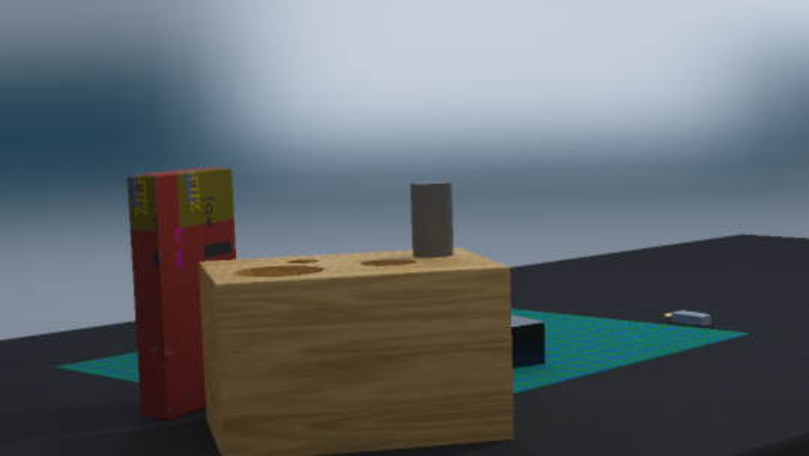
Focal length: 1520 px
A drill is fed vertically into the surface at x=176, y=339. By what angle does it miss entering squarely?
90°
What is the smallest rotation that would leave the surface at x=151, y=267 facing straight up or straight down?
90°
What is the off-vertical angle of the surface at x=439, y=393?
0°
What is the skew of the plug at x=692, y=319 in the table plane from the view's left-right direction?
53°
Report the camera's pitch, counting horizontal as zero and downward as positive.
5°
